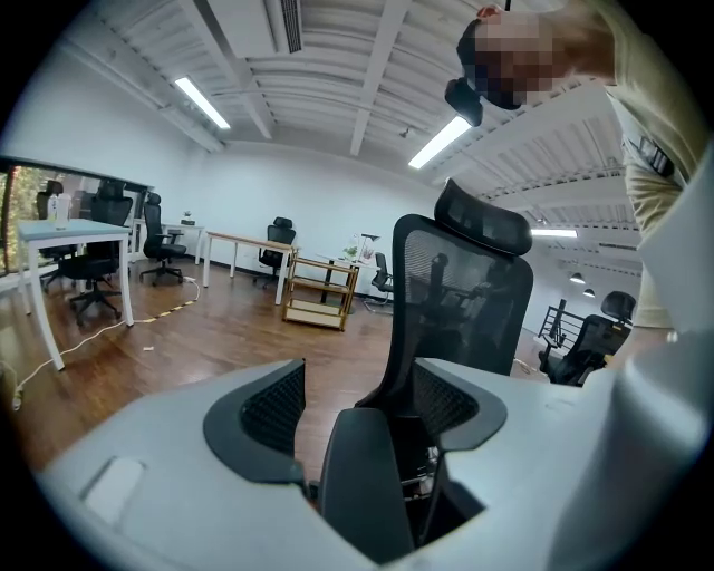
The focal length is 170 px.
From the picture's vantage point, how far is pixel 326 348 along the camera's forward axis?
141.7cm

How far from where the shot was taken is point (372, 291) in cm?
340.4

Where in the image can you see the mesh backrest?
[464,300]

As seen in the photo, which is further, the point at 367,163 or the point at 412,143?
the point at 367,163

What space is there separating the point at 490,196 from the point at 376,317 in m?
3.771

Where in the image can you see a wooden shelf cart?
[320, 291]

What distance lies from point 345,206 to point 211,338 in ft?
9.158

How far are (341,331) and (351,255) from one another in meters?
0.952

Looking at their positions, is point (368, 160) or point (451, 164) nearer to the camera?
point (451, 164)

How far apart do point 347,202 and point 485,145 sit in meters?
2.394

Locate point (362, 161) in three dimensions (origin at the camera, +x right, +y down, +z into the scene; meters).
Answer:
(0.048, -2.192, 2.748)

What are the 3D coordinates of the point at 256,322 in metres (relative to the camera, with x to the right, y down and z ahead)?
(-1.012, 0.430, 1.472)

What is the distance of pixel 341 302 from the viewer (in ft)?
8.652

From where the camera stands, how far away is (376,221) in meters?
3.095

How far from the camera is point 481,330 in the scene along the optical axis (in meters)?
0.411

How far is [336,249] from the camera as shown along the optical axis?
311.3 centimetres

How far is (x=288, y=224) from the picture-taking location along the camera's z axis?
2.839 meters

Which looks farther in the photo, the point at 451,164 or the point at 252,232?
the point at 252,232

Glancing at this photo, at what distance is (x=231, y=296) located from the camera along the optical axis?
72.58 inches
